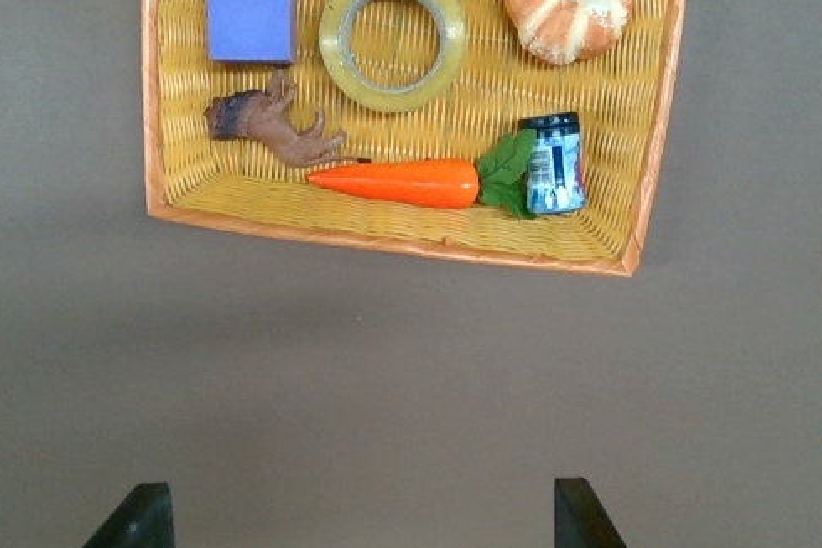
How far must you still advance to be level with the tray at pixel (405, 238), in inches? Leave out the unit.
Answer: 14.3
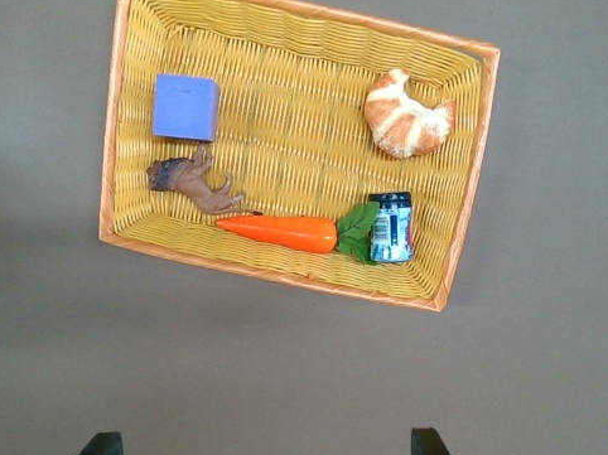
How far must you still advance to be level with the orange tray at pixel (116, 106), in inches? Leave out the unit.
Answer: 14.3
